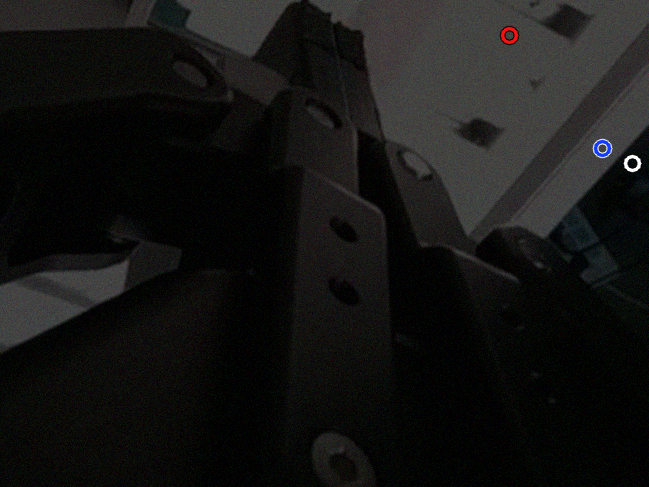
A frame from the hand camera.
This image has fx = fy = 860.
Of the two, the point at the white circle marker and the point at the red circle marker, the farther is the point at the white circle marker.
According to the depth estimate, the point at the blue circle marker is twenty-six centimetres from the camera.
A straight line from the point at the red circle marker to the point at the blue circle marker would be five centimetres long.
